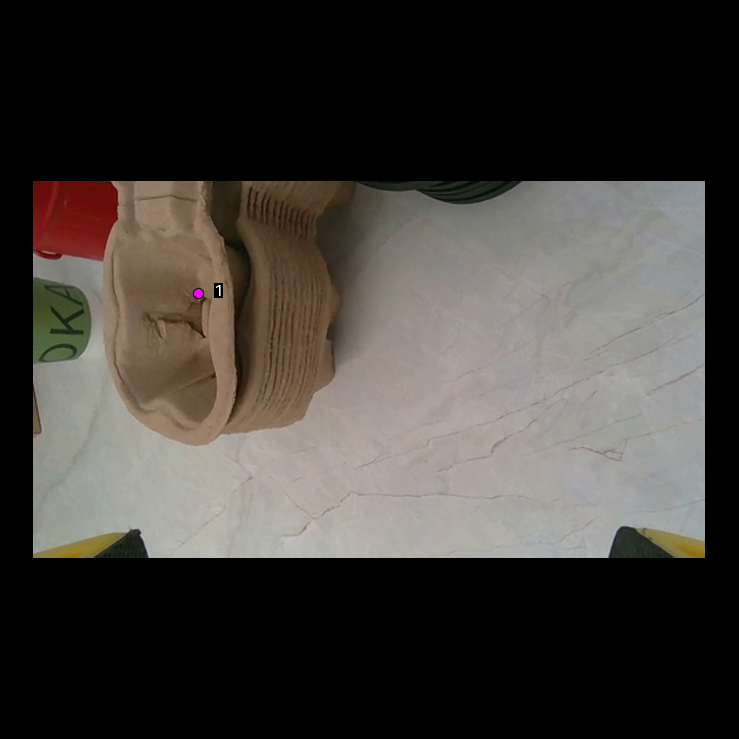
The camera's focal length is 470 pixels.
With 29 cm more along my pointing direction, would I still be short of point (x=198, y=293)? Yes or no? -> No
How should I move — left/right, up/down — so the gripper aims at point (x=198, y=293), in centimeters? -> 9.7 cm to the left and 0.1 cm up
